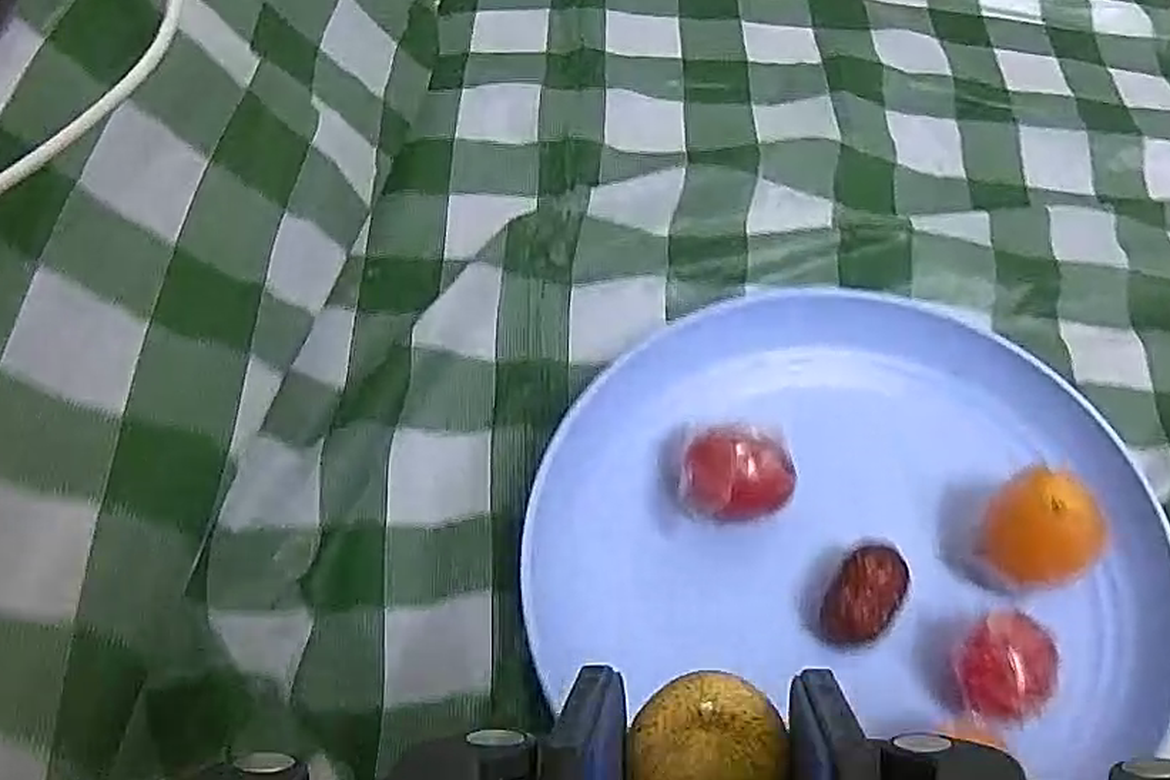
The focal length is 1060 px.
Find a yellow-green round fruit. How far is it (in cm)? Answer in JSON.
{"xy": [707, 760], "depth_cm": 12.4}
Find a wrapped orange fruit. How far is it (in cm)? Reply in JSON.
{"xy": [1041, 525], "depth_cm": 30.3}
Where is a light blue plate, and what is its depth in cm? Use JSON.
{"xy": [888, 370], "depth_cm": 35.1}
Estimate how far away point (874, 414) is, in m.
0.344
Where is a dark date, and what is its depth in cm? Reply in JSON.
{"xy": [862, 593], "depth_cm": 29.6}
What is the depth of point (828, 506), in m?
0.327
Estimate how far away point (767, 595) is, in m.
0.309
